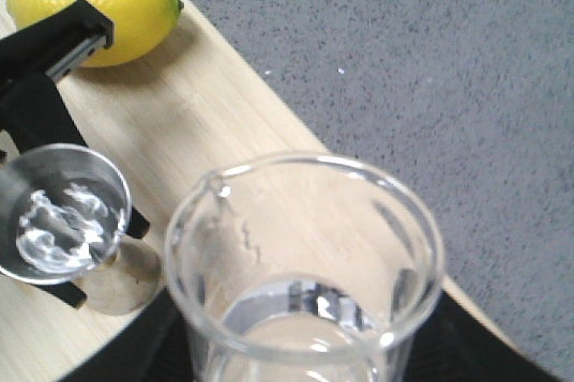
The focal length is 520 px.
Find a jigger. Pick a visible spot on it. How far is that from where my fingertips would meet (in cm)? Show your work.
Where the fingertips would meet: at (308, 310), depth ≈ 11.7 cm
Jigger: at (56, 217), depth ≈ 17.9 cm
Ahead = object depth − fingertip depth = 17.9 − 11.7 = 6.2 cm
Right of the fingertips ≈ -8.5 cm
Down from the fingertips ≈ -1.5 cm
Straight-line distance = √(ahead² + right² + down²) = √(6.2² + (-8.5)² + (-1.5)²) = 10.6 cm
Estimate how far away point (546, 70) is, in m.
0.374
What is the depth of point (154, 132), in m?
0.304
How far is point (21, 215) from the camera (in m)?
0.179
